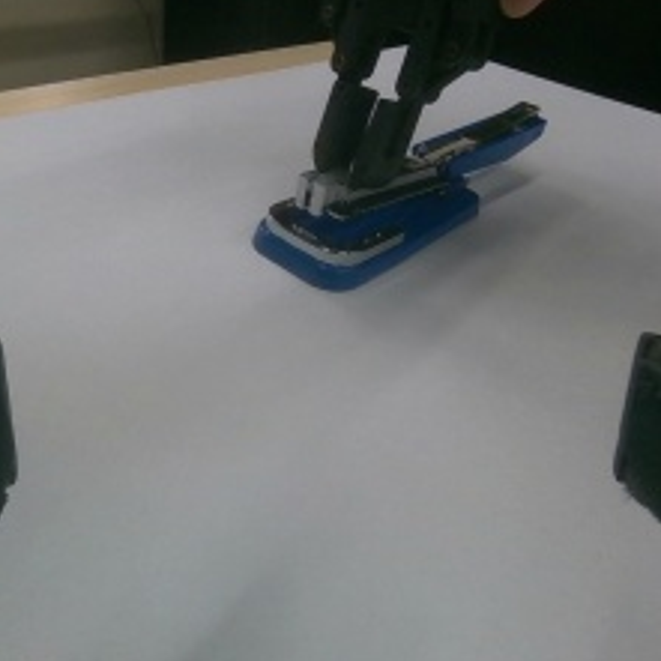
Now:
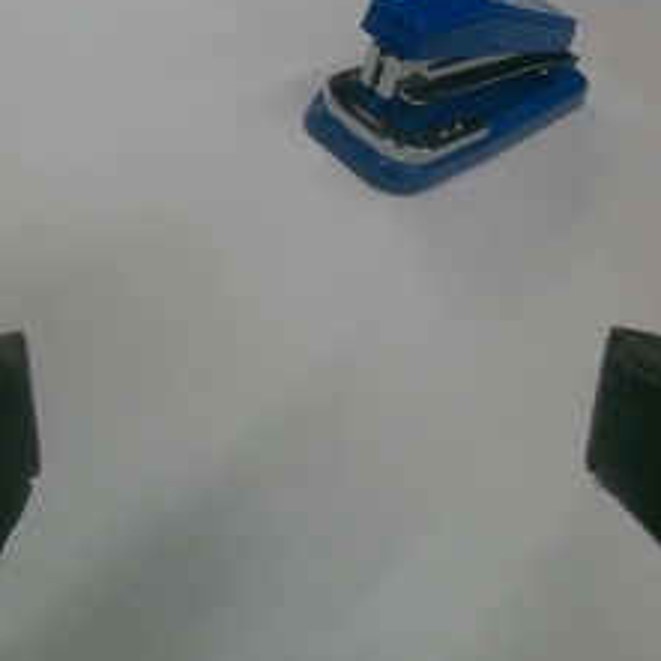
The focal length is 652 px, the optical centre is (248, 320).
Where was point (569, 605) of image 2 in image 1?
[526, 594]
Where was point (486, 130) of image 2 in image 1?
[401, 235]
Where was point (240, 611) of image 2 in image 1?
[245, 624]
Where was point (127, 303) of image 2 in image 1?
[118, 390]
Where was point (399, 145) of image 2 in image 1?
[333, 251]
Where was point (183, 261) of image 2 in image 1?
[163, 354]
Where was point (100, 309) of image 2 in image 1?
[96, 396]
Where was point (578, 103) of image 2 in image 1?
[474, 213]
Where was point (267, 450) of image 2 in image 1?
[252, 494]
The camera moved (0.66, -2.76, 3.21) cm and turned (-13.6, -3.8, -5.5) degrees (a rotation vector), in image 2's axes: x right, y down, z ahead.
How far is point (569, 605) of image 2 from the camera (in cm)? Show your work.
Same point in image 1: (526, 594)
Lens distortion: small
With the camera's turn undone = (526, 594) rotated by (13.6, 3.8, 5.5) degrees = (537, 456)
Shift in y = 456 − 605 = -149 px
Pixels from centre = 456 − 320 = 136 px
Depth = (focal length × move down − pixels from centre × move ahead) ÷ shift = (652 × (-2.76) − 136 × 3.21) ÷ (-149) = (-1799.52 − 436.56) ÷ (-149) = -2236.08 ÷ (-149) = 15.0 cm
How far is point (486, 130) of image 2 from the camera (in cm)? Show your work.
Same point in image 1: (401, 235)
Lens distortion: small
With the camera's turn undone = (401, 235) rotated by (13.6, 3.8, 5.5) degrees = (474, 85)
Shift in y = 85 − 130 = -45 px
Pixels from centre = 85 − 320 = -235 px
Depth = (focal length × move down − pixels from centre × move ahead) ÷ shift = (652 × (-2.76) − (-235) × 3.21) ÷ (-45) = (-1799.52 − (-754.35)) ÷ (-45) = -1045.17 ÷ (-45) = 23.2 cm
